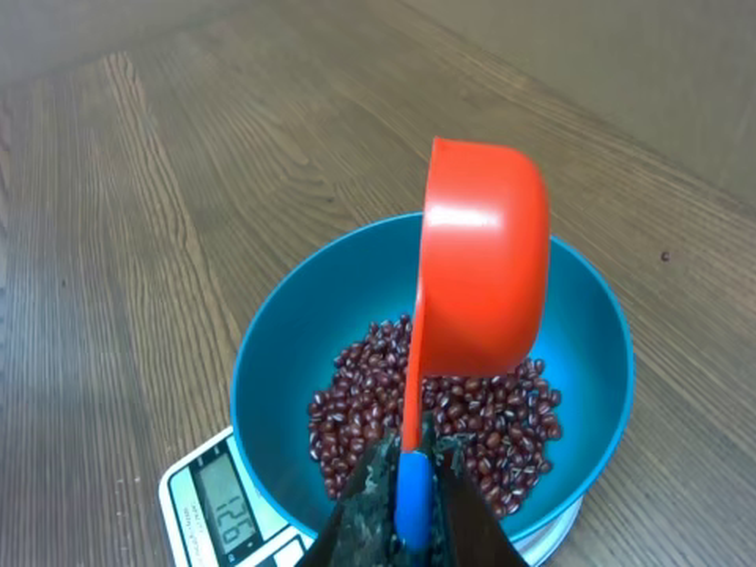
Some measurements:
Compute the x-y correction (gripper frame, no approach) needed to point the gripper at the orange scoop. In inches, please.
0.5 inches right, 1.5 inches up
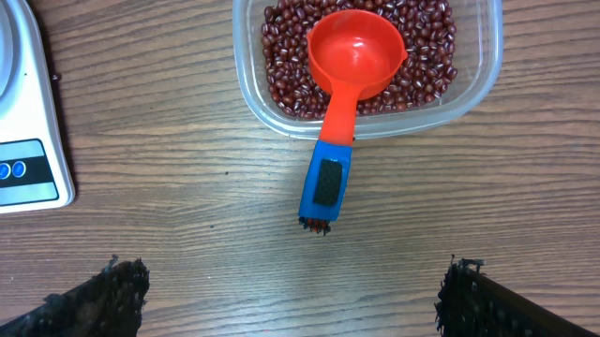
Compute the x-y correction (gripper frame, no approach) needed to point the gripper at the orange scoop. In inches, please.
1.7 inches right, 2.2 inches up
